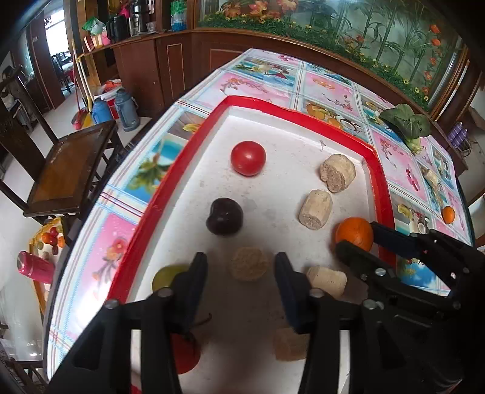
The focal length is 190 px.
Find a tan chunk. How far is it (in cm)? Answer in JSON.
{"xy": [248, 263], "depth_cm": 11.5}
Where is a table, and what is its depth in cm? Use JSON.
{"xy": [266, 81], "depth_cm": 27.7}
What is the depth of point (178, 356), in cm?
7.4
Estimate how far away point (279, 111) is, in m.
0.190
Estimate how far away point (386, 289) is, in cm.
6.9
